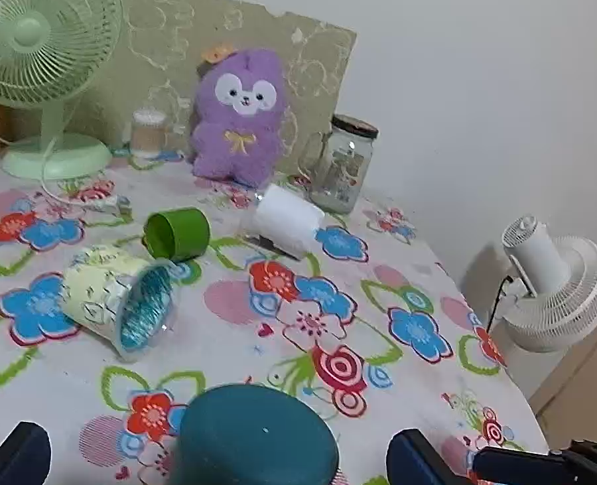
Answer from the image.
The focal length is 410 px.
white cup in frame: YES
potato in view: NO
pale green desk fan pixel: 40,59
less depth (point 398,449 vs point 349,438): point 398,449
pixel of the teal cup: 245,484
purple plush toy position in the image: 242,112
